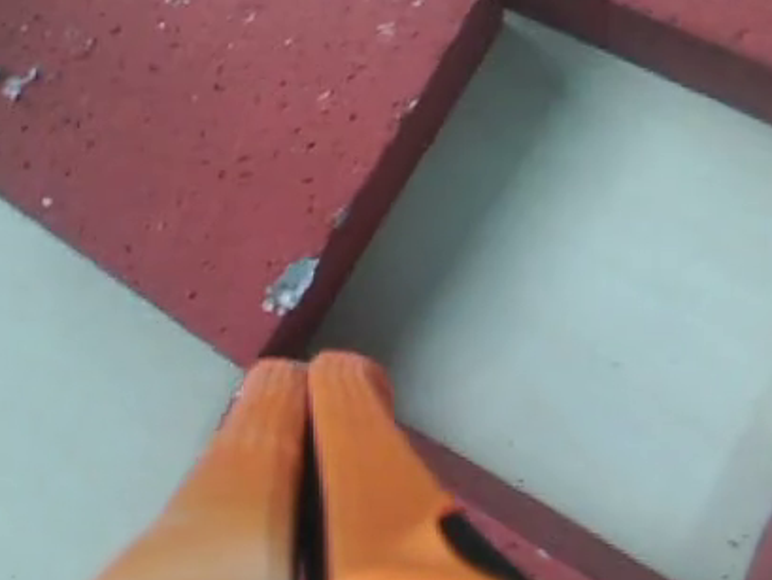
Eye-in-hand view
(1) What's the straight-line gap from fingertip to the brick at pixel column 253, row 48, in millimeters? Return JSON.
Solution: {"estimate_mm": 137}
